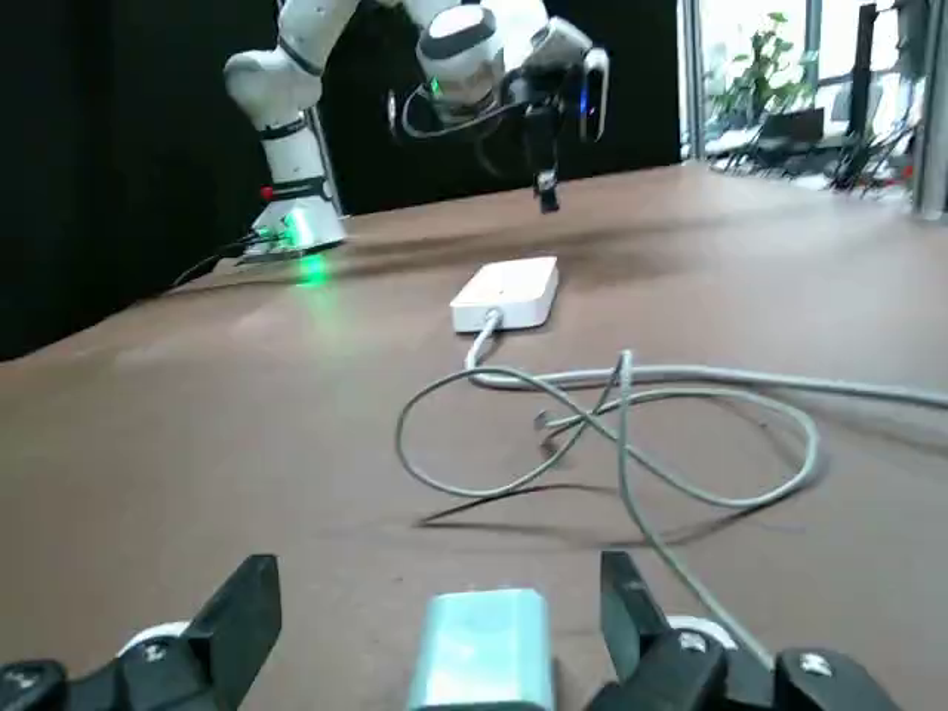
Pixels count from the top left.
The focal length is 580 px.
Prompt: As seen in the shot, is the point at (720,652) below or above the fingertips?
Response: below

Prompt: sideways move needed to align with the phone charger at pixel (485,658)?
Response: right: 11 millimeters

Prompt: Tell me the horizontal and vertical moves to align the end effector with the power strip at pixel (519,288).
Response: right: 48 millimeters, up: 75 millimeters

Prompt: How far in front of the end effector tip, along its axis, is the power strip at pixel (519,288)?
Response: roughly 408 millimeters

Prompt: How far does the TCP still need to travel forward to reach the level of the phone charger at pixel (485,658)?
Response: roughly 10 millimeters

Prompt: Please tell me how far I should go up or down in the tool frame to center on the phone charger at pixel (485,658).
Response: down: 36 millimeters

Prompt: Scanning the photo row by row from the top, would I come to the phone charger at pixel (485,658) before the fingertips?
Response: no

